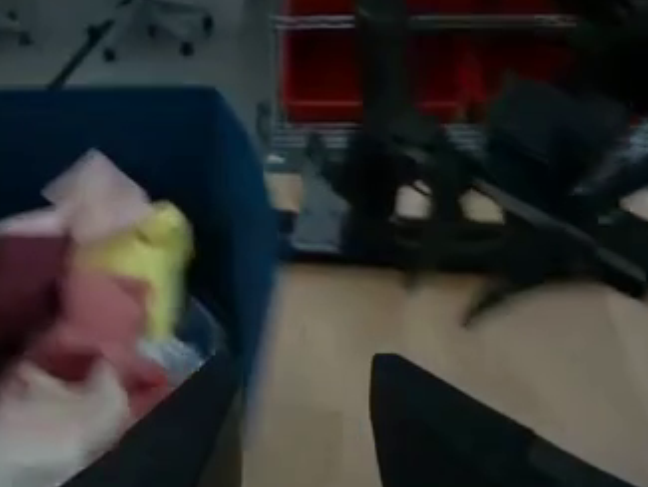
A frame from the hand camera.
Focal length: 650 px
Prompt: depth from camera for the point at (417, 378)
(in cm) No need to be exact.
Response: 10 centimeters

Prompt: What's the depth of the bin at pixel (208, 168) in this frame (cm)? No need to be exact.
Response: 50 centimeters

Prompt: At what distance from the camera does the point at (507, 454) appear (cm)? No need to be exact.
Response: 7 centimeters

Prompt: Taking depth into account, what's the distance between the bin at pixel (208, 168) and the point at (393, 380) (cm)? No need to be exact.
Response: 43 centimeters

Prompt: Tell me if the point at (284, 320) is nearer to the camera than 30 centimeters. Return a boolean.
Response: false

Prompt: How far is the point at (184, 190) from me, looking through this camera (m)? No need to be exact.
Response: 0.51 meters

